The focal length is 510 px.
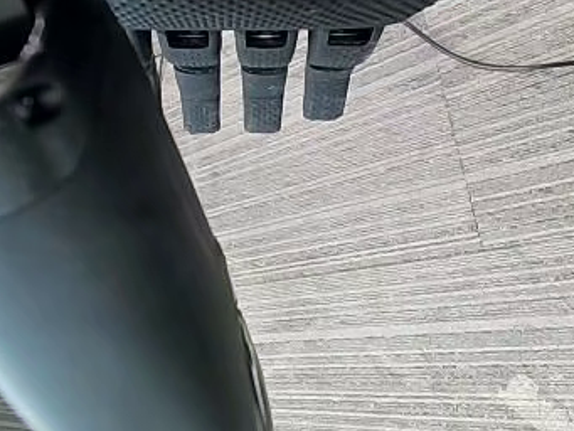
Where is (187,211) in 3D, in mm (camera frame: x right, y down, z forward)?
(-12, 0, 60)

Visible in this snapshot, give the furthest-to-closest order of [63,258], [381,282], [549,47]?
[381,282] > [549,47] > [63,258]

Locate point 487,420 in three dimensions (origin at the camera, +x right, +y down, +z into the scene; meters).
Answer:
(0.232, 0.240, 0.652)

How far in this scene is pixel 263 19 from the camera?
0.092 meters

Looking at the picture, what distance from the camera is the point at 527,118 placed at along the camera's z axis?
1.992ft

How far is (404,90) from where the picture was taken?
696mm

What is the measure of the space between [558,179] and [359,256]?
0.263 meters

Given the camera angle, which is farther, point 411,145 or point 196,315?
point 411,145

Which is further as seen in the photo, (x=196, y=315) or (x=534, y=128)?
(x=534, y=128)

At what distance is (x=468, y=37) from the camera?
63.5 centimetres

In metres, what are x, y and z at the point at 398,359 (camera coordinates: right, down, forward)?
(0.143, 0.189, 0.710)

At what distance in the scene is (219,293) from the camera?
2.62 inches

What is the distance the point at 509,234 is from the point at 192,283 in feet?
2.050

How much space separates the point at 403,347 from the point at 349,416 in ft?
0.433

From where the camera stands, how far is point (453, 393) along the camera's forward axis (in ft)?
2.206

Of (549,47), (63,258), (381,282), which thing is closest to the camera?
(63,258)

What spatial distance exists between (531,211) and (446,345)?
0.196 meters

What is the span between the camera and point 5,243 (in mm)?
47

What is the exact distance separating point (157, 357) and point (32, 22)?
4.0cm

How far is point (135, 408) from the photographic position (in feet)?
0.201

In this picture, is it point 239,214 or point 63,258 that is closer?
point 63,258

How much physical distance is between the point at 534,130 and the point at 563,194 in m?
0.077

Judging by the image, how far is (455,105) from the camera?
654 mm
